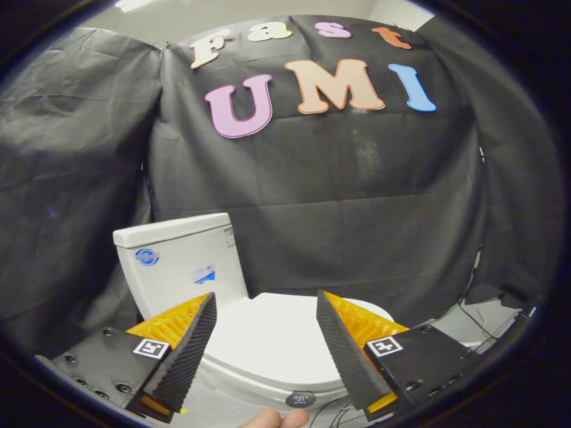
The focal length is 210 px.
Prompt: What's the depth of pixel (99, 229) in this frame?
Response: That's 49.4 centimeters.

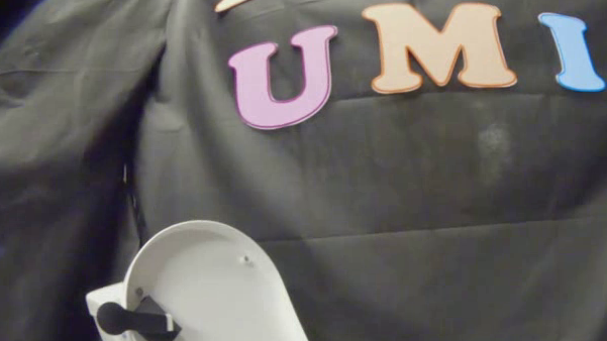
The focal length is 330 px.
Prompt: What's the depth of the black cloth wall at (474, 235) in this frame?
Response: That's 65.8 centimeters.

